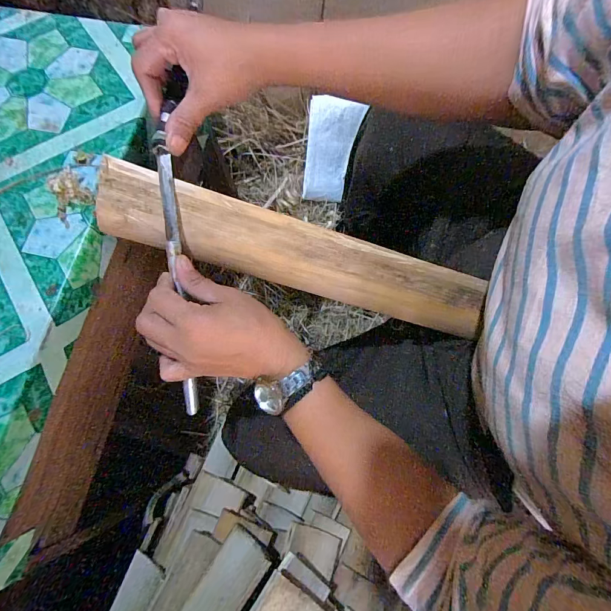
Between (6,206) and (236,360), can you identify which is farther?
(6,206)

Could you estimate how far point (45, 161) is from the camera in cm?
33.0

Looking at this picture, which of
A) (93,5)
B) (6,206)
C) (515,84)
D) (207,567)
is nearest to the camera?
(515,84)

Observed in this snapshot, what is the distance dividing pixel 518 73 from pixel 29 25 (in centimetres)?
50.2

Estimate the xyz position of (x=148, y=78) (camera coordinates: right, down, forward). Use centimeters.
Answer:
(-12.7, -18.3, 28.0)

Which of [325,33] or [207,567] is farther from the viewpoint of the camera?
[207,567]

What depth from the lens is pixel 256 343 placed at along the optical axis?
27.9 cm

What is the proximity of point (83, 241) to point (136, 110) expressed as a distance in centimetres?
14.6

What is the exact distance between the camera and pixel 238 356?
281 millimetres

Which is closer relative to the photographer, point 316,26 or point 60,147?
point 316,26

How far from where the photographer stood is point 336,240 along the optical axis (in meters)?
0.325

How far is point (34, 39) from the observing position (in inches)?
14.85

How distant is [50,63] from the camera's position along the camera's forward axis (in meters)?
0.367

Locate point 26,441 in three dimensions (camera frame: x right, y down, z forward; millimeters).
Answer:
(-226, 110, 280)

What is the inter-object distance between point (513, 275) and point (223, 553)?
432 millimetres

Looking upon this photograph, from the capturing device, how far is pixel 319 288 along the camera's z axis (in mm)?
342

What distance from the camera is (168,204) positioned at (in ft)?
0.979

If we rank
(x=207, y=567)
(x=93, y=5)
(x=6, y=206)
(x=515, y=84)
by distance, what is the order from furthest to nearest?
(x=93, y=5) → (x=207, y=567) → (x=6, y=206) → (x=515, y=84)

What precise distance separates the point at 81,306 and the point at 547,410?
1.195ft

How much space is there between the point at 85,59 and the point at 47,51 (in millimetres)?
46

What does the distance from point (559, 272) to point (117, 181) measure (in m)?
0.340

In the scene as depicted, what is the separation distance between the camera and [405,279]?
1.124 feet

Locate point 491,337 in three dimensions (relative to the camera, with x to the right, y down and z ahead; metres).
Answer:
(0.148, 0.025, 0.276)
